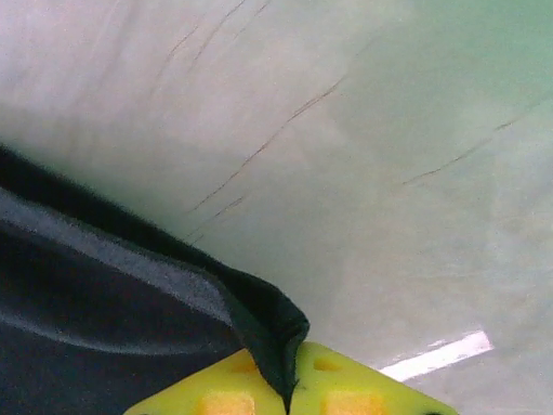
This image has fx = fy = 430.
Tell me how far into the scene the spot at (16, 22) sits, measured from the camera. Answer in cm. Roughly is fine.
Close to 13 cm.

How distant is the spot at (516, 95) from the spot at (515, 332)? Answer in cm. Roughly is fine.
roughly 6 cm

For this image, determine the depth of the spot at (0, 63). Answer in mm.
Approximately 134 mm.

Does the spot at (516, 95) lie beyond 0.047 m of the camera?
Yes.

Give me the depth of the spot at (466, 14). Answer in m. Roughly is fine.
Looks like 0.10 m.

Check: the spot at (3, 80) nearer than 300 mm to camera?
Yes.

